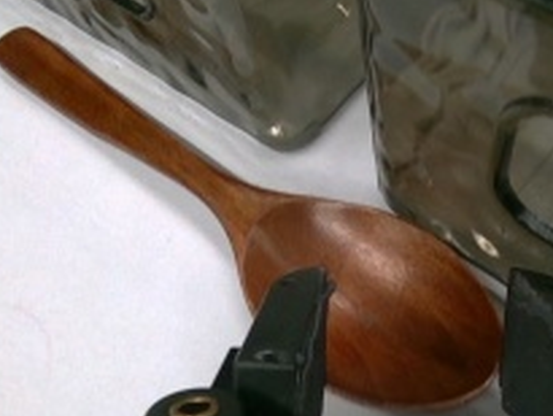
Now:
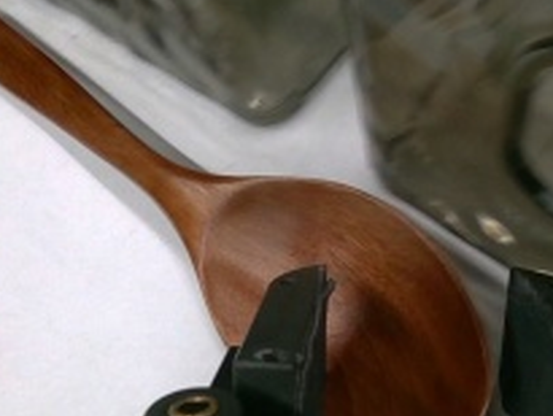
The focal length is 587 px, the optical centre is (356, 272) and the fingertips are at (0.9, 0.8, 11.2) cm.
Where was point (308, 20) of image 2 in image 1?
[327, 62]
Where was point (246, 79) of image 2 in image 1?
[273, 111]
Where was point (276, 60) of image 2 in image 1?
[299, 95]
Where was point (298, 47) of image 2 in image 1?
[318, 84]
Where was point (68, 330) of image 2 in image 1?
[113, 325]
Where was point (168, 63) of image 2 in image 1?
[203, 95]
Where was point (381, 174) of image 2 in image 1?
[389, 195]
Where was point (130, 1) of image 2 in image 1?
[176, 42]
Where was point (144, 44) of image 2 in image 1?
[183, 78]
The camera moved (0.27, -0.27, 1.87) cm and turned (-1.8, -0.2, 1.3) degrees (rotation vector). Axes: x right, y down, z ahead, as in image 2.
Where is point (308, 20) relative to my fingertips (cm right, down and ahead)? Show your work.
Match in image 1: (327, 62)
Lens distortion: small
With the camera's turn undone = (327, 62) rotated by (1.8, 0.2, -1.3) degrees = (324, 42)
Disparity in y = 42 - 20 = 22 px
Pixels from centre = 42 - 272 = -230 px
Depth = (focal length · move down - pixels from centre · move ahead) / disparity = (587 · (-0.27) - (-230) · 1.87) / 22 = (-158.49 - (-430.1)) / 22 = 271.61 / 22 = 12.3 cm
Right of the camera = (x - centre x) · depth / focal length = (308 - 356) · 12.3 / 587 = -1.0 cm
Down from the camera = (y - centre y) · depth / focal length = (20 - 272) · 12.3 / 587 = -5.3 cm
From the fingertips = (right, down, depth) - fingertips = (-1.0, -5.3, 12.3) - (0.9, 0.8, 11.2) = (-1.9, -6.1, 1.1) cm
Between the fingers? no
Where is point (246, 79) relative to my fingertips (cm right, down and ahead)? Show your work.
Match in image 1: (273, 111)
Lens distortion: small
With the camera's turn undone = (273, 111) rotated by (1.8, 0.2, -1.3) degrees = (270, 93)
Disparity in x = 270 - 246 = 24 px
Pixels from centre = 270 - 356 = -86 px
Depth = (focal length · move right - pixels from centre · move ahead) / disparity = (587 · 0.27 - (-86) · 1.87) / 24 = (158.49 - (-160.82)) / 24 = 319.31 / 24 = 13.3 cm
Right of the camera = (x - centre x) · depth / focal length = (246 - 356) · 13.3 / 587 = -2.5 cm
Down from the camera = (y - centre y) · depth / focal length = (79 - 272) · 13.3 / 587 = -4.4 cm
From the fingertips = (right, down, depth) - fingertips = (-2.5, -4.4, 13.3) - (0.9, 0.8, 11.2) = (-3.4, -5.2, 2.1) cm
Between the fingers? no
